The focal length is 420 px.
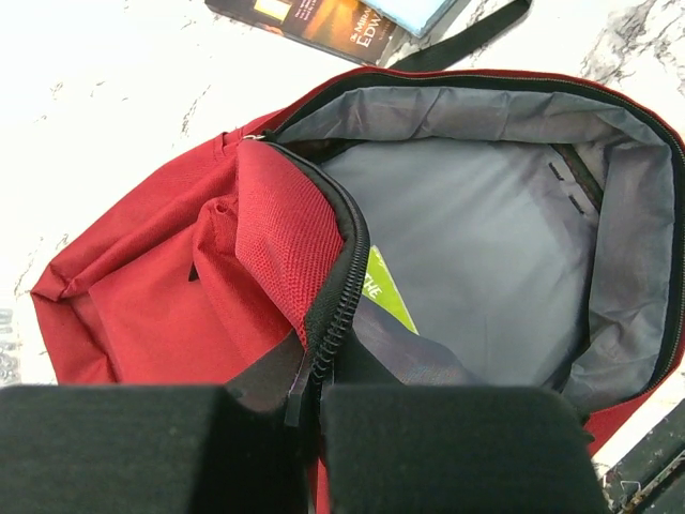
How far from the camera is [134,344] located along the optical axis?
0.30 m

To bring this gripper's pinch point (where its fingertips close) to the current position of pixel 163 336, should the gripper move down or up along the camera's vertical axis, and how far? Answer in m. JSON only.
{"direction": "down", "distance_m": 0.034}

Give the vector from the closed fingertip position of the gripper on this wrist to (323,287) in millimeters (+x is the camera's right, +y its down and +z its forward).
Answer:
(0, -12, -29)

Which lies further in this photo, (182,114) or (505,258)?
(182,114)

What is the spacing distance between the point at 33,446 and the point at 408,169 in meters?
0.33

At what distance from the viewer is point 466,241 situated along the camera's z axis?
324 mm

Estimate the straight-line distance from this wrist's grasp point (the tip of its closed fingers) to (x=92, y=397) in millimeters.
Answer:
118

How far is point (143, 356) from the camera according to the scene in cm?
29.5

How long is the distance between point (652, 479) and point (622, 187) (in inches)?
8.06

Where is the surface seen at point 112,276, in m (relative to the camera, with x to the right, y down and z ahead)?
(-0.176, 0.011, 0.315)

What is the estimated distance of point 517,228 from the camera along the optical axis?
0.32 metres

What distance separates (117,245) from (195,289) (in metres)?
0.07

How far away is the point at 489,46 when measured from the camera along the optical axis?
13.84 inches

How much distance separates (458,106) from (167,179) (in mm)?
218

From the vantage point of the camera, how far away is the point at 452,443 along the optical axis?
3.0cm

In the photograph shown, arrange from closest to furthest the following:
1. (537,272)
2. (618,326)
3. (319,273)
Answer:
(319,273)
(618,326)
(537,272)

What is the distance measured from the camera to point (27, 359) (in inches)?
16.75

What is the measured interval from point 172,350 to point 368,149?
216 millimetres

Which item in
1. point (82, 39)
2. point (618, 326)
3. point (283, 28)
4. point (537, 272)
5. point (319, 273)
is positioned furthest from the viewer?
point (82, 39)

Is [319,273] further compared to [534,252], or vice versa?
[534,252]

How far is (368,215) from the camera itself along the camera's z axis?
0.34m

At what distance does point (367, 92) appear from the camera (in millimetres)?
299

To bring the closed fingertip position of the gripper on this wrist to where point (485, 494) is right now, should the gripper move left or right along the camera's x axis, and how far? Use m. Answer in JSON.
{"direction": "right", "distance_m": 0.016}

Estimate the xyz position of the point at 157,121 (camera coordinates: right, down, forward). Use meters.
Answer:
(-0.191, -0.143, 0.423)

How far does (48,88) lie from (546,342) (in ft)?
1.85

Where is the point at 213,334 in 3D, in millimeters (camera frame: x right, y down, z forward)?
(-91, 50, 288)

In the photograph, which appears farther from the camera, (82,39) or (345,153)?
(82,39)
